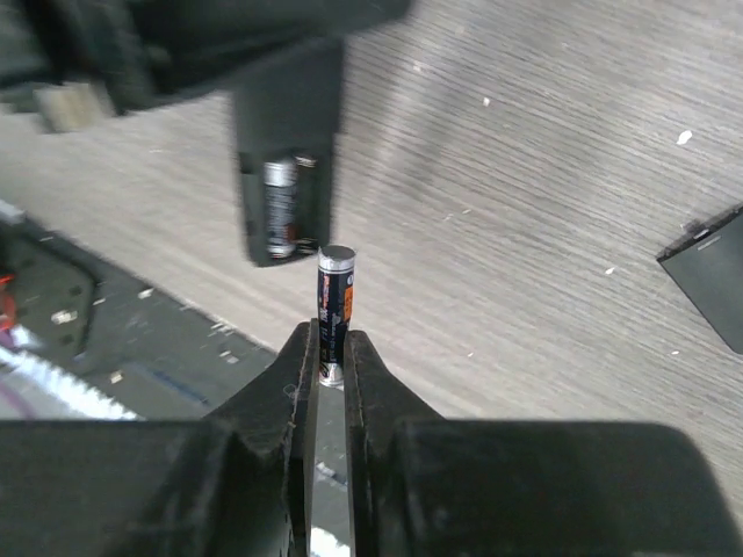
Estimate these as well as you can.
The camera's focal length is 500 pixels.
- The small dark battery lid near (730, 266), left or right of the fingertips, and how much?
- 16.5 centimeters right
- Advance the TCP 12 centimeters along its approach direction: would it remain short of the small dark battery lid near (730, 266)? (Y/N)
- N
